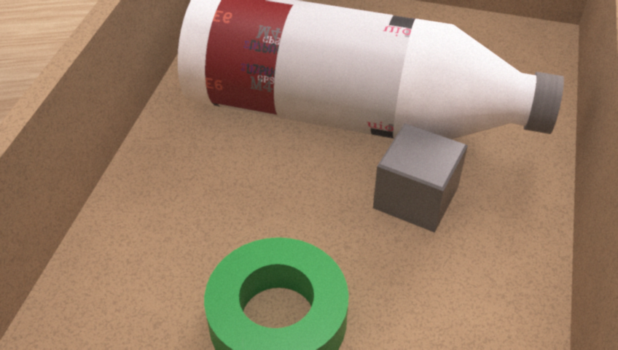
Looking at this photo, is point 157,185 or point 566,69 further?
point 566,69

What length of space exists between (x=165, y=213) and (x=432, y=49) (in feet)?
0.51

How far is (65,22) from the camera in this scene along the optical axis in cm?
47.5

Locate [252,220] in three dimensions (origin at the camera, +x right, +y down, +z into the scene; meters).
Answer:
(-0.028, 0.023, 0.360)

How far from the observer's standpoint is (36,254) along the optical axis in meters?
0.33

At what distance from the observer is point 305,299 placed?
1.079 ft

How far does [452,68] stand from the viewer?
1.149 feet

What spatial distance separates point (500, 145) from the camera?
1.295 ft

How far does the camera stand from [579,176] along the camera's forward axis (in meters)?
0.37

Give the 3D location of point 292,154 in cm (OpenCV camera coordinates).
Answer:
(-0.9, -1.1, 39.0)

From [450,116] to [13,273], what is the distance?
0.703ft

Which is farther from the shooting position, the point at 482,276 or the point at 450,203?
the point at 450,203

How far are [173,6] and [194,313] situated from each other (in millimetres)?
194

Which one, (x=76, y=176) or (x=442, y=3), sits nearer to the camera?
(x=76, y=176)

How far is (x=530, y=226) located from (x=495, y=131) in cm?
6.7

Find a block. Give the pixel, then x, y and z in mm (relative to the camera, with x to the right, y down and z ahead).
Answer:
(418,176), at (51, 1, 335)

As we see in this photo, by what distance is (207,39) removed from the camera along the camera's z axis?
369mm

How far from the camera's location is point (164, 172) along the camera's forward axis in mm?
381
